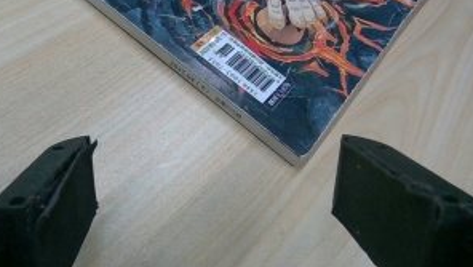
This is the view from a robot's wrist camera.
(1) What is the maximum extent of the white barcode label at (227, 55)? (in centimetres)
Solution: My estimate is 3.8 cm.
